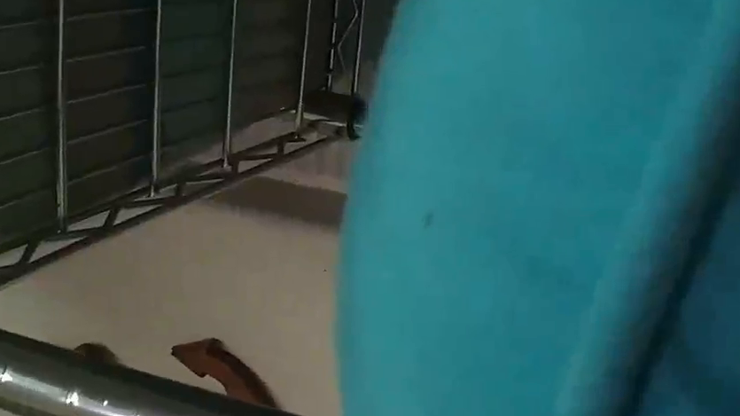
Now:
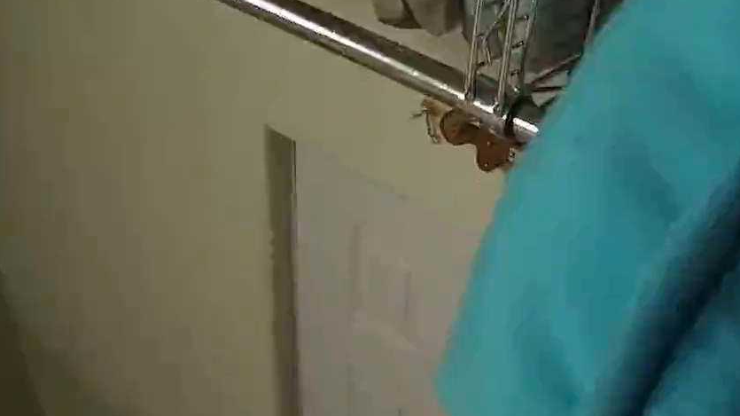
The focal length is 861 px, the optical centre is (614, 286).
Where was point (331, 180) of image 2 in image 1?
out of view
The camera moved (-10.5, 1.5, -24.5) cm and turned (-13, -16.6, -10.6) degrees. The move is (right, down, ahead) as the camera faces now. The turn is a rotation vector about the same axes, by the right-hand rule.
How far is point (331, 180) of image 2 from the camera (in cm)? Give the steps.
Match in image 1: out of view, so can't triangulate
Depth ≈ 149.9 cm
